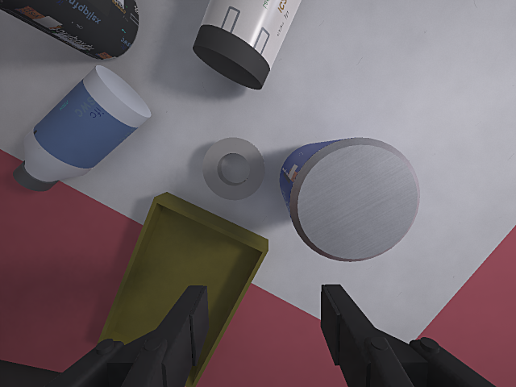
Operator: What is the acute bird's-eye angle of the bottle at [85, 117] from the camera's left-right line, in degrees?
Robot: 37°
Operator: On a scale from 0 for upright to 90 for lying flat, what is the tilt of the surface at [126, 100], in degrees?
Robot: 1°
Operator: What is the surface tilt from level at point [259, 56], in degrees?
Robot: 47°
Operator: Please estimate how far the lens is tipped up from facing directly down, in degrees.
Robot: 12°
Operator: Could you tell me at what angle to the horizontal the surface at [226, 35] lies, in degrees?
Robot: 2°
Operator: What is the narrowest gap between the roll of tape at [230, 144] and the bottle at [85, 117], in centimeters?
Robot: 6 centimetres
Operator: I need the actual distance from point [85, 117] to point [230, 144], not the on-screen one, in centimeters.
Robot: 12 centimetres
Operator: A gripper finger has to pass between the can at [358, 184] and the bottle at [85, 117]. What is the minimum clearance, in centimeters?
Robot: 13 centimetres
